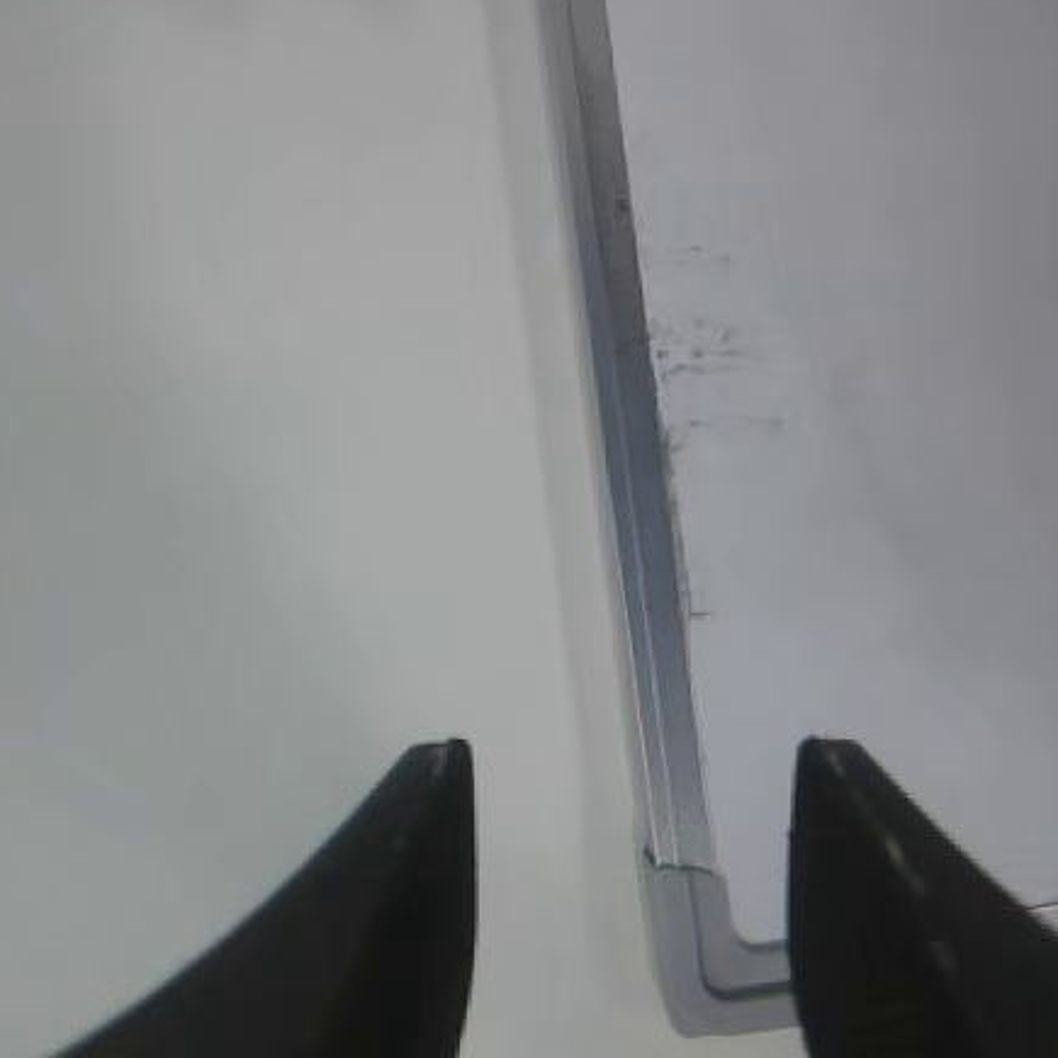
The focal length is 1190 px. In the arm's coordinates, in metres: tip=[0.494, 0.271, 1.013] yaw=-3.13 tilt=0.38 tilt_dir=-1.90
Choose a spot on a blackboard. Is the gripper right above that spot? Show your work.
Blackboard: pixel (1003, 456)
Going straight down, the gripper lands at: (523, 621)
Error right in the image: about 0.135 m
Error up in the image: about 0.046 m
Image right, in the arm's axes = (cos(yaw), sin(yaw)) = (cos(-3.13), sin(-3.13)) = (-1.000, -0.012)
Image up, in the arm's axes = (-sin(yaw), cos(yaw)) = (0.012, -1.000)
Move = error right * image right + error up * image up = 0.135 * (-1.000, -0.012) + 0.046 * (0.012, -1.000) = (-0.134, -0.048) m
New position = tip + move = (0.494, 0.271) + (-0.134, -0.048) = (0.360, 0.223) m
Length of the move = sqrt((-0.134)^2 + (-0.048)^2) = 0.142 m
Lined up (within 0.02 m)? 0.142 >= 0.02, so no
